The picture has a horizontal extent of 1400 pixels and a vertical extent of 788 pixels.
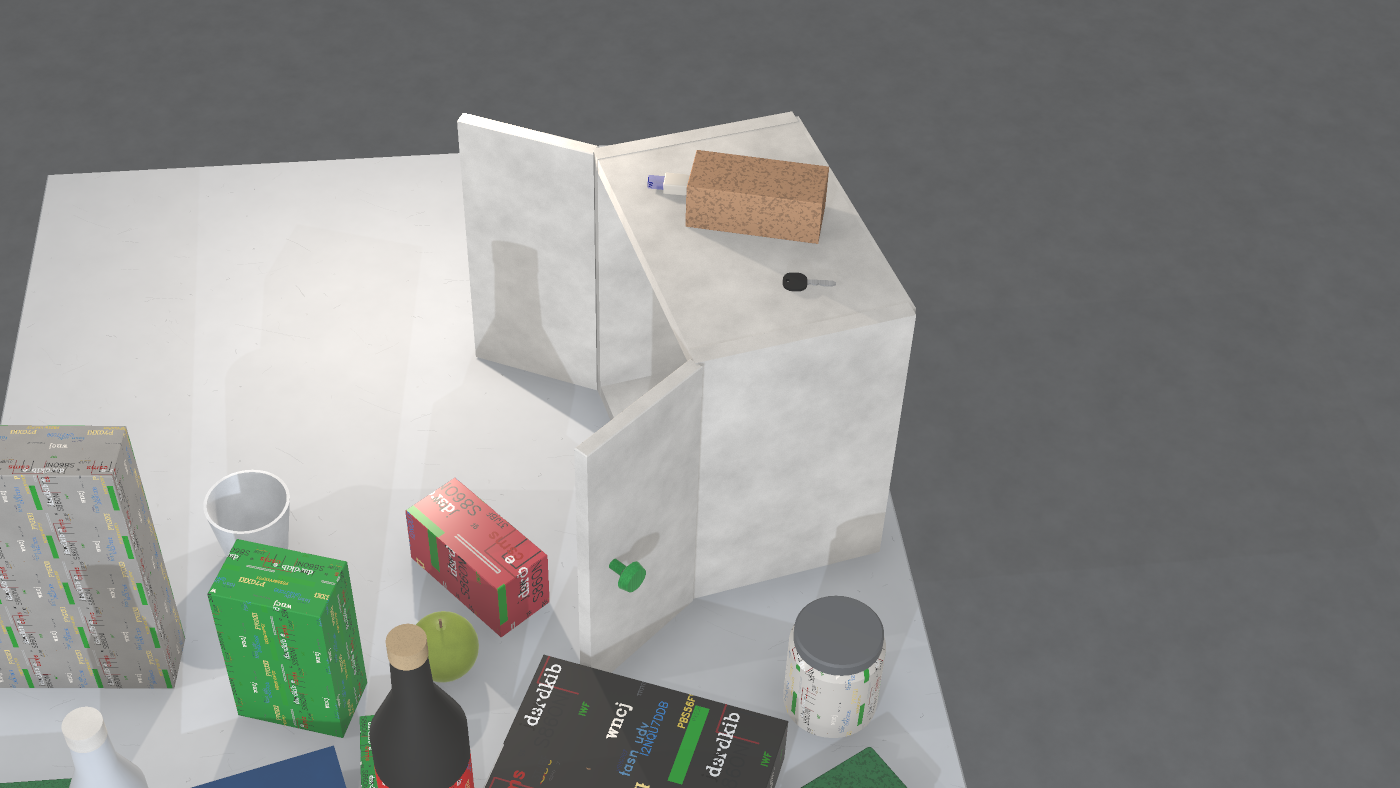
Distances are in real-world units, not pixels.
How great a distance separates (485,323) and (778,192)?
0.45 metres

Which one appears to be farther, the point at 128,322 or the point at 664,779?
the point at 128,322

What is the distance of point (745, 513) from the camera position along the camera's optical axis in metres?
1.71

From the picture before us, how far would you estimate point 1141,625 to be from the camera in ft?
9.33

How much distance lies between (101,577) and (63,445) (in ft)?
0.44

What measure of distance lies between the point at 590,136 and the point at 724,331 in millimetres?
2136

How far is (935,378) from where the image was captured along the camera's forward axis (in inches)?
126.19

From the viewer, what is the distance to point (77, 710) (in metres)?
1.39

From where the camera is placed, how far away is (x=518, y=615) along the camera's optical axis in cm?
173.8

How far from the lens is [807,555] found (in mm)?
1788

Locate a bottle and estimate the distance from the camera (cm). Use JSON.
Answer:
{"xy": [418, 722], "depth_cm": 140.2}

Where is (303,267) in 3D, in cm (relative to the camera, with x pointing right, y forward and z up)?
(-44.7, 208.9, 14.2)

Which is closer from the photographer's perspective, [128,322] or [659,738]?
[659,738]

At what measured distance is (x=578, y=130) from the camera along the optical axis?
366.1 centimetres

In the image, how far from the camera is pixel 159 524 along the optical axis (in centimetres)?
182.1

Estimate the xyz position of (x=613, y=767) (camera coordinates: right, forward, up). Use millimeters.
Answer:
(-73, 1572, -317)

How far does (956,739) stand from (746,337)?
50.73 inches

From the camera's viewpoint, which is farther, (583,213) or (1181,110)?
(1181,110)
